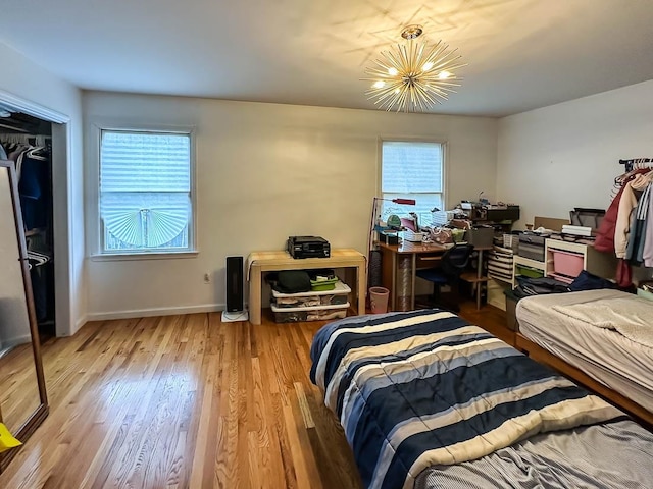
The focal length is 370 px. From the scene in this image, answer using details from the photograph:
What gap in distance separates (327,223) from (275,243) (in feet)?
2.23

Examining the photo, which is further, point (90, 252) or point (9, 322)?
point (90, 252)

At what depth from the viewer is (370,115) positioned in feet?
15.0

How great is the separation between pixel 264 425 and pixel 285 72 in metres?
2.73

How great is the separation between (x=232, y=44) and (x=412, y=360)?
2362 mm

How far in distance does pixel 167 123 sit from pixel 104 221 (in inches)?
49.7

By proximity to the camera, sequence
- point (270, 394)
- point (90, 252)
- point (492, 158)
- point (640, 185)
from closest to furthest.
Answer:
point (270, 394) < point (640, 185) < point (90, 252) < point (492, 158)

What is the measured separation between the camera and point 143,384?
2.74 meters

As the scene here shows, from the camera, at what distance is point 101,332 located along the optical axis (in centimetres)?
372

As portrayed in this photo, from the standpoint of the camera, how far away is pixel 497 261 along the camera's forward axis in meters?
4.45

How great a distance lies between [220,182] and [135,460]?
9.65ft

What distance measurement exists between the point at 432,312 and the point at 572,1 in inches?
76.9

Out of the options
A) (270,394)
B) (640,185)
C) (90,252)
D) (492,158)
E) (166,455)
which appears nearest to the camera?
(166,455)

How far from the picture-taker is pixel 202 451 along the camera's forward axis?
204 cm

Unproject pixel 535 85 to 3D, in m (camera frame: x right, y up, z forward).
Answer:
(1.96, 1.50, 3.48)

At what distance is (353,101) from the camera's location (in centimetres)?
414

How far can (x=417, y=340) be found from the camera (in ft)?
6.95

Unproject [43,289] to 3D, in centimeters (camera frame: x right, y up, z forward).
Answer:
(-271, -43, 354)

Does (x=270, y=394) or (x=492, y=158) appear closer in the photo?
(x=270, y=394)

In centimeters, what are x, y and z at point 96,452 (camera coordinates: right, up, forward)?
(-125, -114, 202)

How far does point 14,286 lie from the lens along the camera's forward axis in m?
2.32

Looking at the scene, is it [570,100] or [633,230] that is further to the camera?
[570,100]

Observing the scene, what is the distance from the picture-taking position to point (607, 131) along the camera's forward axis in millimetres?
3672
